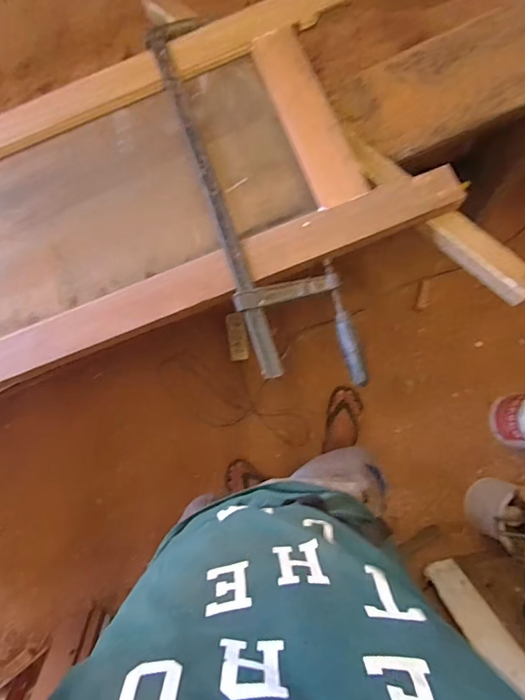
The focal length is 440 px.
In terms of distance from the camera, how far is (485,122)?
800 millimetres

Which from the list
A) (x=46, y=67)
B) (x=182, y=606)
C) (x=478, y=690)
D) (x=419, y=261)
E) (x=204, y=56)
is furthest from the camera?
(x=419, y=261)

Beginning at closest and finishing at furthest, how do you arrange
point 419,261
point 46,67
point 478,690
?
point 478,690, point 46,67, point 419,261

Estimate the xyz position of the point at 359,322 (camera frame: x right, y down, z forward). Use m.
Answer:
(0.319, -0.089, 1.492)

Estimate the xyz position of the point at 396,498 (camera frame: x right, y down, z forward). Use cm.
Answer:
(41.8, 46.6, 141.5)

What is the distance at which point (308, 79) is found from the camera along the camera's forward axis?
77.0 cm

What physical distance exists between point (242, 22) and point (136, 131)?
28.3 centimetres

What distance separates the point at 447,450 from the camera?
147.2 centimetres

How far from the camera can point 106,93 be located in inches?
32.17

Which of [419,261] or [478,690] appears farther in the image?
[419,261]

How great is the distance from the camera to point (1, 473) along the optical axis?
145.6cm

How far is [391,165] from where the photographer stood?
2.435 ft

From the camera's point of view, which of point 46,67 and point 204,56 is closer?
point 204,56

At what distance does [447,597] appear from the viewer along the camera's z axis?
128.8cm

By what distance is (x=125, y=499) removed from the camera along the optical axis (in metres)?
1.47

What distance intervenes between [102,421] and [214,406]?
1.291 feet

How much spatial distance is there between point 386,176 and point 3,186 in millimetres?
752

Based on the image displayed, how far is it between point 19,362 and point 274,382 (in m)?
0.90

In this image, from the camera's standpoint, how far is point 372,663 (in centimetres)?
25.5

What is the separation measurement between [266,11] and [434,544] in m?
1.48

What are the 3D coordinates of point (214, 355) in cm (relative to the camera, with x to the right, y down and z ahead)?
(-16.8, 2.1, 151.6)

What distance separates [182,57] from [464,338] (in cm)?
118.3

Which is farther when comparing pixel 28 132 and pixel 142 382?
pixel 142 382
